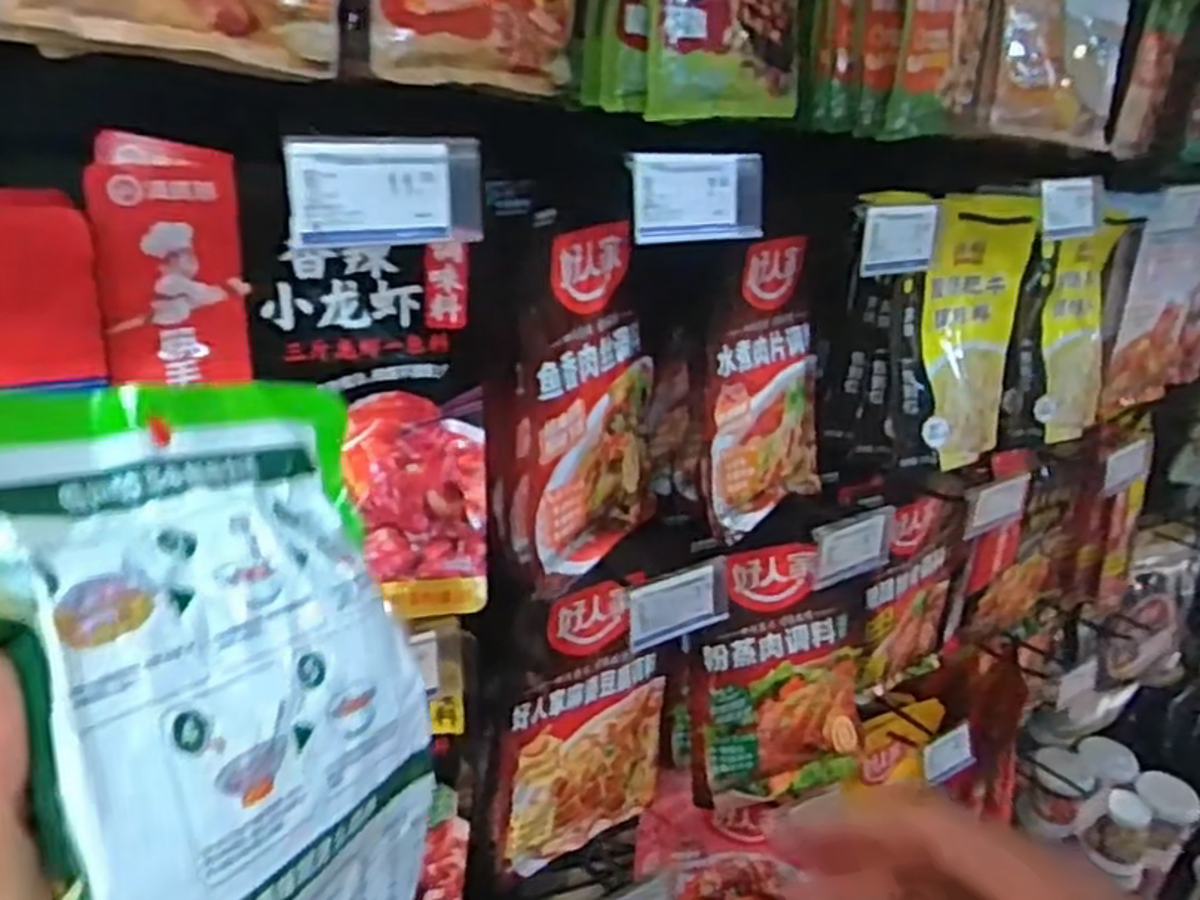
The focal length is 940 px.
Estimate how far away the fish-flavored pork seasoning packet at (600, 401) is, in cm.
61.0
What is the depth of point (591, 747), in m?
0.673
